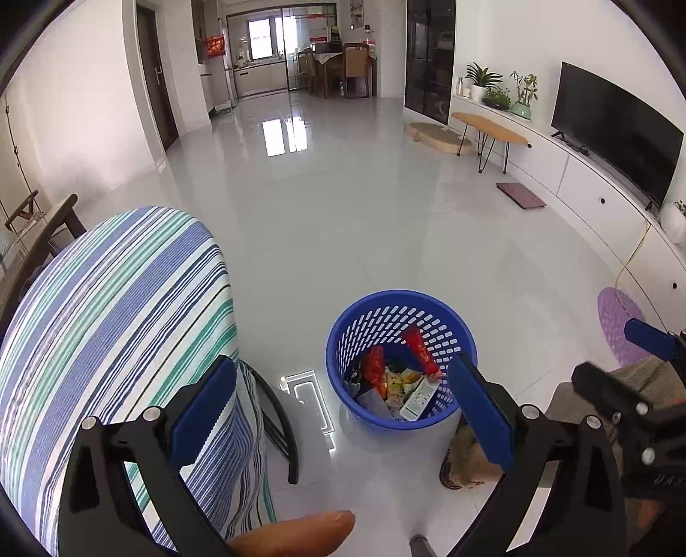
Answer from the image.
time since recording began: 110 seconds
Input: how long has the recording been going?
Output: 110 seconds
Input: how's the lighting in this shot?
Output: it's bright and even, with window light reflecting off the shiny floor.
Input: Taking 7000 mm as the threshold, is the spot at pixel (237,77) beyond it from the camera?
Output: nope
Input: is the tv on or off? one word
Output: off
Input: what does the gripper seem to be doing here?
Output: it looks like it's being used to put items into or take them out of a blue basket on the floor.
